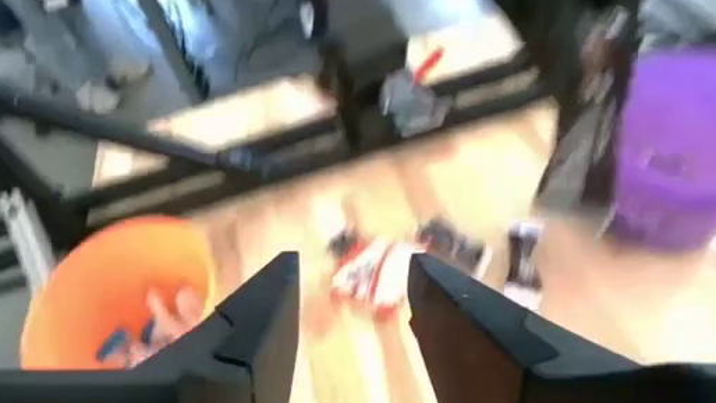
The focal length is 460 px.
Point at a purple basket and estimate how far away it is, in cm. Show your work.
Position in the image: (695, 131)
Endpoints: (691, 49), (691, 248)
Size in pixels = 248 − 49 = 199 px
True size ≈ 16.4 cm
Depth = focal length × true size ÷ size in pixels = 460 × 16.4 ÷ 199 = 37.9 cm
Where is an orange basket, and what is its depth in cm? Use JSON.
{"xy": [145, 254], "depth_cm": 39.4}
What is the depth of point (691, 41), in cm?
49.6
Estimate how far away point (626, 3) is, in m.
0.16
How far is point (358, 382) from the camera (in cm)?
37.4
